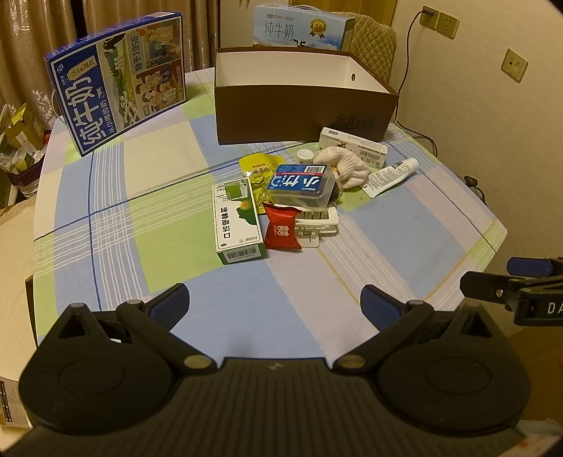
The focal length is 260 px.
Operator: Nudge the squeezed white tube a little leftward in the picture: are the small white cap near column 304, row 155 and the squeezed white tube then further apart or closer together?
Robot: closer together
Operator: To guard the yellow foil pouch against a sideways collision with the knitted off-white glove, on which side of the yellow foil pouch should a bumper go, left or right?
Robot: right
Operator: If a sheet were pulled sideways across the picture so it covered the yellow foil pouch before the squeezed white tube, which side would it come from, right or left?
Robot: left
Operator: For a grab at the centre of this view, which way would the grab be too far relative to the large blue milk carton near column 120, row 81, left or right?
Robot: right
